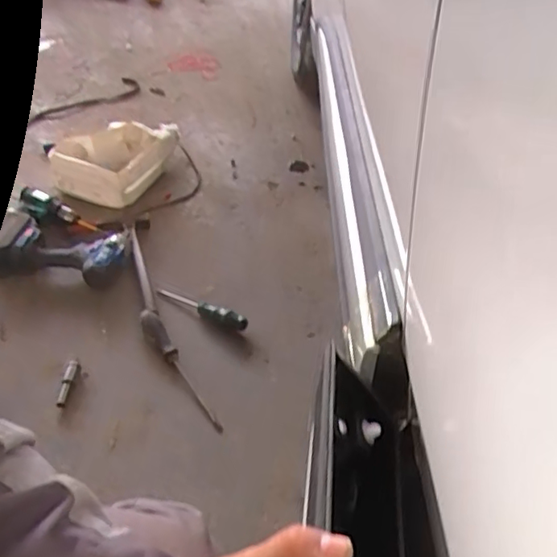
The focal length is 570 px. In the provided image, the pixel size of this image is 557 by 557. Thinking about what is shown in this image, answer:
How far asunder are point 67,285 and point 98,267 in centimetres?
8.3

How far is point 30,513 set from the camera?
0.33 metres

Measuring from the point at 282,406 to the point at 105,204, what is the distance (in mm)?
614

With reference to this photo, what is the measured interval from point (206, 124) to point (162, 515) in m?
1.23

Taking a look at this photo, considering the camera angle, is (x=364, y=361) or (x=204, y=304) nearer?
(x=364, y=361)

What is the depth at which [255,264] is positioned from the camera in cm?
114.1

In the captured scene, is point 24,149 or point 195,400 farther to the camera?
point 24,149

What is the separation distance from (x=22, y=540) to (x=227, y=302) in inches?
28.30

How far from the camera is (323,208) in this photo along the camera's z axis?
1.29 meters

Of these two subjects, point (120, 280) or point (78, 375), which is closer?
point (78, 375)

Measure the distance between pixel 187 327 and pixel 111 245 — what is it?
0.709 ft

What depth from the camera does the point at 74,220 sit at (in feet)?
3.81

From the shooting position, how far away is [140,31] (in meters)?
2.02

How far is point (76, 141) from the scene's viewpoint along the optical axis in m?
1.29

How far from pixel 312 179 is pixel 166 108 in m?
0.53

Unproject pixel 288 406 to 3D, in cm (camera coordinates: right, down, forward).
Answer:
(1.6, 20.2, 89.8)

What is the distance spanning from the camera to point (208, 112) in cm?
159.4

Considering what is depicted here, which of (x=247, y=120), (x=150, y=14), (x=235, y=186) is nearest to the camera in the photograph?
(x=235, y=186)

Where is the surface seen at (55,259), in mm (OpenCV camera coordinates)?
(-417, -35, 1064)

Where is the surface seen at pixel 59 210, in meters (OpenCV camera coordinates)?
(-0.447, -0.139, 1.162)

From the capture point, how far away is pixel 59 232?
1156 mm

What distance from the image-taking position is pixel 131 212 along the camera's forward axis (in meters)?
1.21

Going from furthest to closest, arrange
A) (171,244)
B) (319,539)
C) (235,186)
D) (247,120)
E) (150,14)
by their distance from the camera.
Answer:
(150,14), (247,120), (235,186), (171,244), (319,539)
